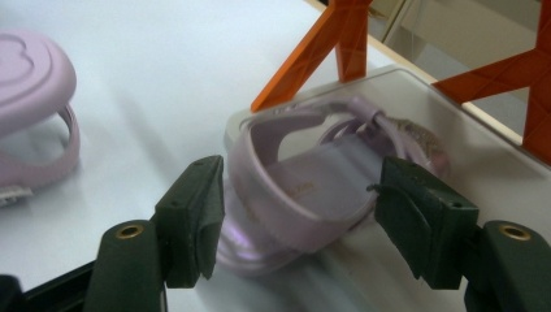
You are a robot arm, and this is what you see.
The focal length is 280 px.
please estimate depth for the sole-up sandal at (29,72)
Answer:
About 11.5 centimetres.
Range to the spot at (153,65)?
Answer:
About 24.6 centimetres.
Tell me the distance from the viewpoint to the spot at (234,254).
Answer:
About 13.6 centimetres.
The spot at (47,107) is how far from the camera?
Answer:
About 11.4 centimetres.
